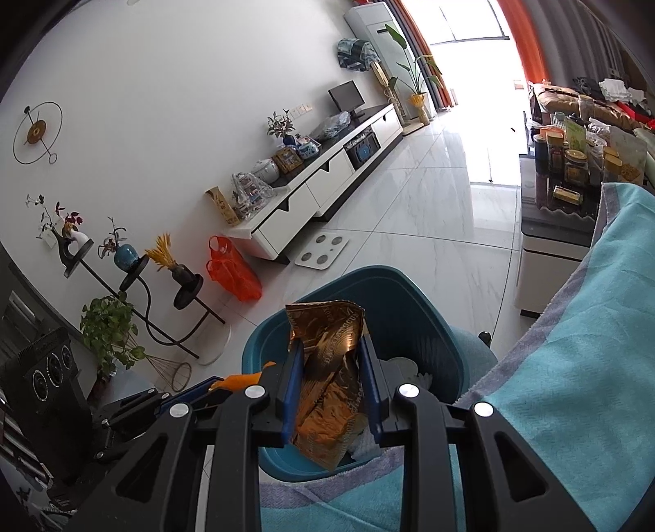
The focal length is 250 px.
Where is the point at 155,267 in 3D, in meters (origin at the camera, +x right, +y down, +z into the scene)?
(-1.080, -0.101, 1.301)

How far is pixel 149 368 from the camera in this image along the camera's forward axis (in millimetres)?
1336

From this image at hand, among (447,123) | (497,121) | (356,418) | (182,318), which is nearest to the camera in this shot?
(356,418)

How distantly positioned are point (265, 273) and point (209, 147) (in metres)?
0.979

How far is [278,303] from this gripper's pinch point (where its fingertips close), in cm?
133.4

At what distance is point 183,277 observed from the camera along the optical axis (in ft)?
4.043

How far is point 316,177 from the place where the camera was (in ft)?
5.369

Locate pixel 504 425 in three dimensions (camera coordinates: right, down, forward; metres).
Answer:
(0.053, 0.043, 0.054)

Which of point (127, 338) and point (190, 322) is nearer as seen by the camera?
point (127, 338)

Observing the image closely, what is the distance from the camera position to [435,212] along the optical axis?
1.362 m

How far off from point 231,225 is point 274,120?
0.893 metres

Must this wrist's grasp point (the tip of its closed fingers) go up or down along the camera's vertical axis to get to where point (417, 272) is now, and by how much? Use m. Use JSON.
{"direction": "up", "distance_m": 0.092}

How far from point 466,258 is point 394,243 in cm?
42.1

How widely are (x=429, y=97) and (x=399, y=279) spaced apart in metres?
3.297

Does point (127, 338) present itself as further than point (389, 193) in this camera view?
No

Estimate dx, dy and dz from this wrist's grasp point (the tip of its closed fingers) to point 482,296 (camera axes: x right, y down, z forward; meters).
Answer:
(0.622, 0.013, 0.768)

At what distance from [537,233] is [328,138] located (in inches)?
71.12

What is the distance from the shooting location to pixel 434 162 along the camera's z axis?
174.2 centimetres

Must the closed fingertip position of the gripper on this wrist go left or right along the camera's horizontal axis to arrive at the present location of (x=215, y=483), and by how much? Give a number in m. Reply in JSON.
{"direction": "left", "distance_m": 0.028}

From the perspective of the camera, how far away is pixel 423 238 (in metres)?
1.270

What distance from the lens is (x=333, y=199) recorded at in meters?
1.792

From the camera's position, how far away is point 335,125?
6.094ft

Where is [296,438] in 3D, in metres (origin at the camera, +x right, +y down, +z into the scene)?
(-0.015, 0.072, 0.102)

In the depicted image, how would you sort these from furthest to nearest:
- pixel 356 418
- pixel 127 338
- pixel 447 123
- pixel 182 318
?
pixel 447 123
pixel 182 318
pixel 127 338
pixel 356 418

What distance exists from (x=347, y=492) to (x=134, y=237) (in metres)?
1.679

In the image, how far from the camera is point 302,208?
63.75 inches
